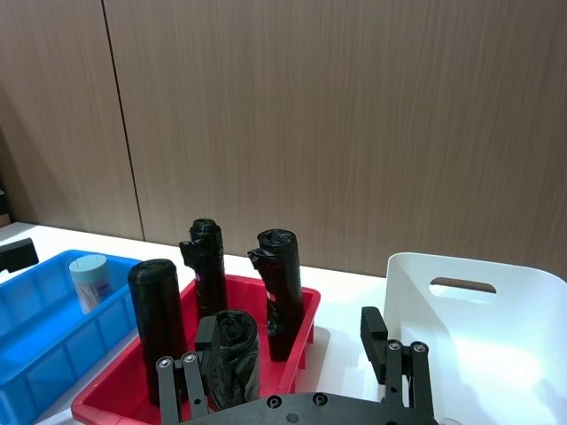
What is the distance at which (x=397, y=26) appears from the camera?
47.8cm

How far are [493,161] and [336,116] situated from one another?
23.9 centimetres

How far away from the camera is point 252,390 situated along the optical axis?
0.247 metres

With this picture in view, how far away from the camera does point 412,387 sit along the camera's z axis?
0.406 feet

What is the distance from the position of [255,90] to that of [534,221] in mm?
474

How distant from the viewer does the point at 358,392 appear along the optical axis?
395 mm

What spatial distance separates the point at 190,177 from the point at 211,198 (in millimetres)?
56

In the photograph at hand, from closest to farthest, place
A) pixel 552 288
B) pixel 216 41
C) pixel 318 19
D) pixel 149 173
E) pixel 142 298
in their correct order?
pixel 142 298
pixel 552 288
pixel 318 19
pixel 216 41
pixel 149 173

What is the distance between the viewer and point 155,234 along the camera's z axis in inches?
29.42

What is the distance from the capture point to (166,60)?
600 millimetres

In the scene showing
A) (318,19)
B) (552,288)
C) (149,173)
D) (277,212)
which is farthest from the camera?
(149,173)

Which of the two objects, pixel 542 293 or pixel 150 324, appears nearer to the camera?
pixel 150 324

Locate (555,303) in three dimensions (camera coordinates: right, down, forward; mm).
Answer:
(314, 104, 396)

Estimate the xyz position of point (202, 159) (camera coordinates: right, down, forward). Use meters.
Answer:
(-0.147, -0.099, 0.648)

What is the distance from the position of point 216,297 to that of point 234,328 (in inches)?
8.32

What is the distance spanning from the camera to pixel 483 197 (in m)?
0.524

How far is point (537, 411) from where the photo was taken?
1.201 ft

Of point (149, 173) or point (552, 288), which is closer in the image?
point (552, 288)

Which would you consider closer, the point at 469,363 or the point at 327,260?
the point at 469,363

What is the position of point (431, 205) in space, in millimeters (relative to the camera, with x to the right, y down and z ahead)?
(238, -11, 552)

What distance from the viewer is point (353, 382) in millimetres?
408

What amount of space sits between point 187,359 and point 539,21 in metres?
0.550

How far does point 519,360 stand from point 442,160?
28.3cm
